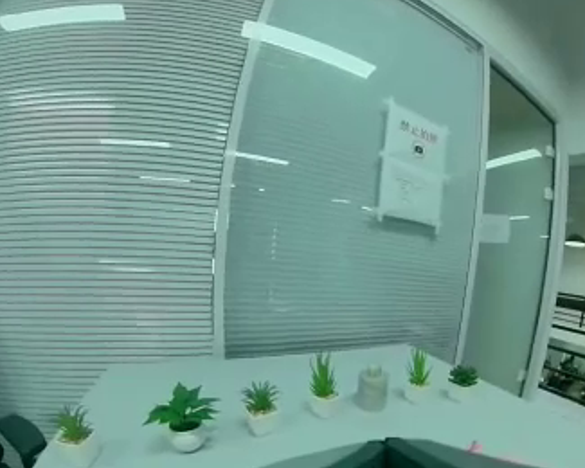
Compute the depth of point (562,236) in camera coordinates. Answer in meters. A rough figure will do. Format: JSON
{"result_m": 1.4}

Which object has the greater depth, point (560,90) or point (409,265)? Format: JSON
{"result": "point (560,90)"}

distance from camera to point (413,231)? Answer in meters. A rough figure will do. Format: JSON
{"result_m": 1.1}

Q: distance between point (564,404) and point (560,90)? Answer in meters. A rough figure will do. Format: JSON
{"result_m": 2.6}

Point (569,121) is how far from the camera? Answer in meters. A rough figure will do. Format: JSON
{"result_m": 1.5}

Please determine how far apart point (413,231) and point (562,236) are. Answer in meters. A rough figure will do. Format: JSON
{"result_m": 1.4}

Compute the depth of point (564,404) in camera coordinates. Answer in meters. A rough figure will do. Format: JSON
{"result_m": 1.1}

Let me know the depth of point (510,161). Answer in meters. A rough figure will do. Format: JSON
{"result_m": 1.4}

